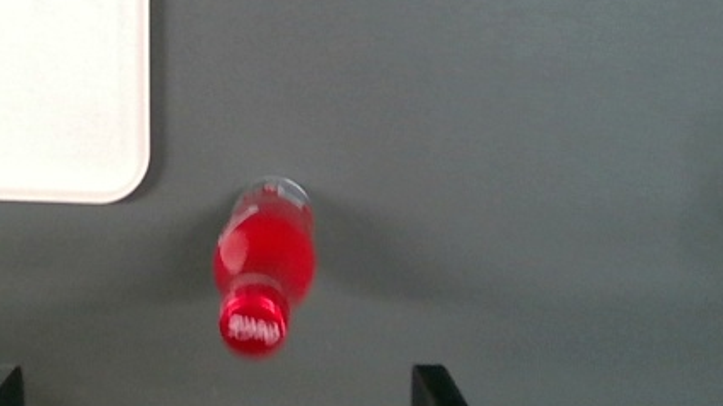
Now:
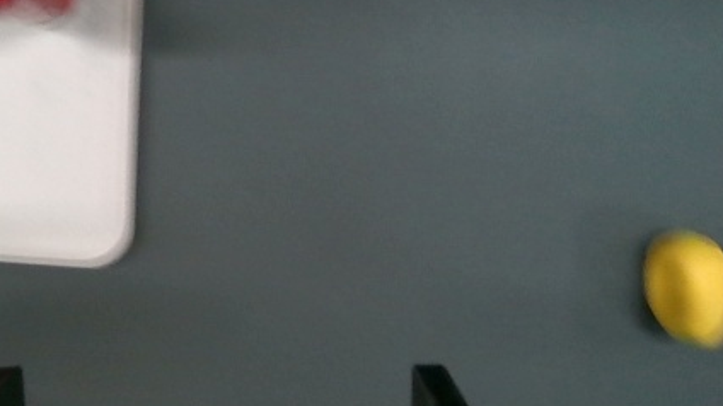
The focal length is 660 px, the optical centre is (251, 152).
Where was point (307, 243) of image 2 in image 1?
[362, 170]
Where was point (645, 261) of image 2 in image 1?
out of view
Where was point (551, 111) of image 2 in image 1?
out of view
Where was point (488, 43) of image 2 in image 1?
out of view
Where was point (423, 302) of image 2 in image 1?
[503, 238]
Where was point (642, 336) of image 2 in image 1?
out of view
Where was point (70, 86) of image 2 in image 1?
out of view
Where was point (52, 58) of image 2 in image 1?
out of view
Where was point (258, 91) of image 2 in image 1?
out of view
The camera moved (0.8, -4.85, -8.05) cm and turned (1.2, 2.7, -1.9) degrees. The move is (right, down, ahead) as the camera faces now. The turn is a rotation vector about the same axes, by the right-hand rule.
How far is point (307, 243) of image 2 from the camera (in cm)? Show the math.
Match in image 1: (362, 170)
Lens distortion: small
Corrected for the turn = (362, 170) rotated by (-1.2, -2.7, 1.9) degrees = (329, 187)
Shift in y = 187 - 243 = -56 px
Pixels from centre = 187 - 152 = 35 px
Depth = (focal length * move down - pixels from centre * move ahead) / shift = (660 * (-4.85) - 35 * (-8.05)) / (-56) = (-3201 - (-281.75)) / (-56) = -2919.25 / (-56) = 52.1 cm
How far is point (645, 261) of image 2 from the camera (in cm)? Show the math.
Match in image 1: out of view, so can't triangulate
Estimated depth ~ 51.7 cm
